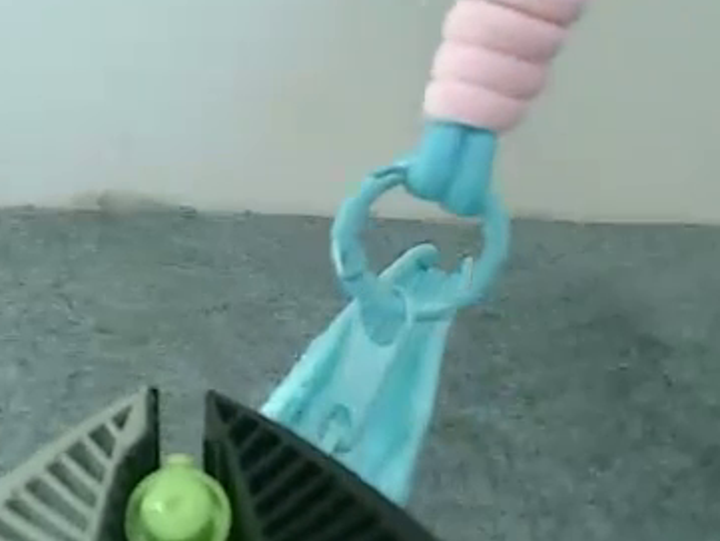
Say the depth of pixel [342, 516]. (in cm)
10.1cm

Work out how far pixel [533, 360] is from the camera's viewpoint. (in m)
0.422m

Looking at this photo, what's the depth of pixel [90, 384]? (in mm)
349mm

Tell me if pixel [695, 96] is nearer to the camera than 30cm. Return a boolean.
false

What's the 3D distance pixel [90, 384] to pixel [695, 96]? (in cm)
40.5cm

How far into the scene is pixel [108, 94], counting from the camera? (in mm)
449mm

